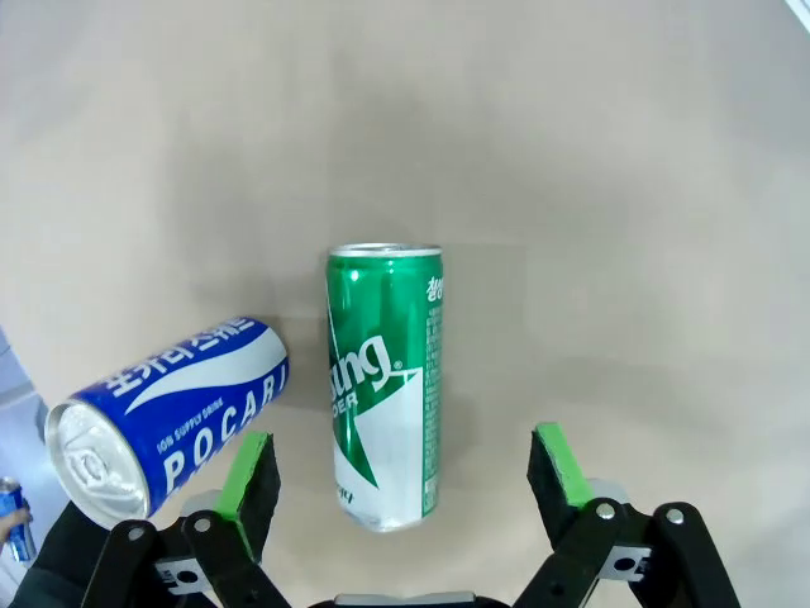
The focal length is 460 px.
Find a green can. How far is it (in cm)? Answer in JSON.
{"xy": [384, 285], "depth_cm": 18.1}
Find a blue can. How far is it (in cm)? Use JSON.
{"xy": [128, 437], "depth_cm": 12.5}
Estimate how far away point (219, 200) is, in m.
0.237
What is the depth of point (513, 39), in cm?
19.6
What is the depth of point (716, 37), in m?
0.175
